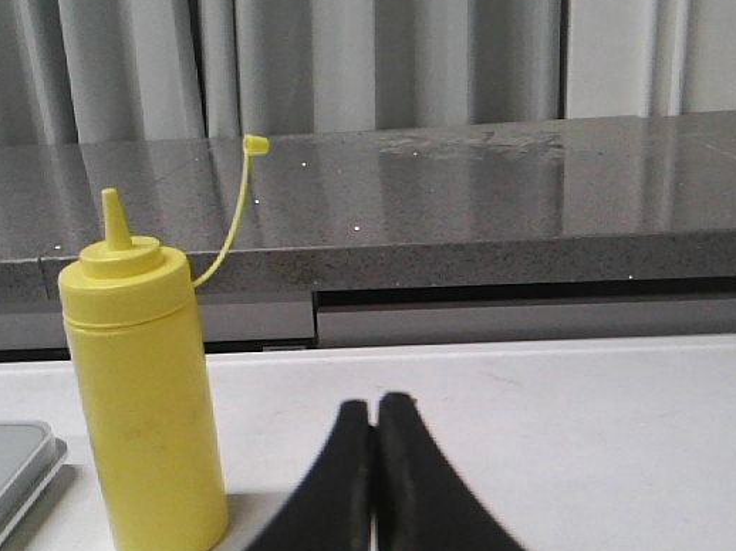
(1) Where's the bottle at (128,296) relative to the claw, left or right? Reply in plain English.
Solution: The answer is left.
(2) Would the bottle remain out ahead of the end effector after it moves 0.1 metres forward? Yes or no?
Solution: yes
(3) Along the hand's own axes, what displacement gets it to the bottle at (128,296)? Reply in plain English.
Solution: The gripper should go 0.119 metres to the left, 0.060 metres down and 0.200 metres forward.
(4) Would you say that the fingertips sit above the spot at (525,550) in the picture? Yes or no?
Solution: Yes.
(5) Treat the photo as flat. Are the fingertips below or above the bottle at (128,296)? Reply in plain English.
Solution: The fingertips appear below the bottle at (128,296) in the photo.
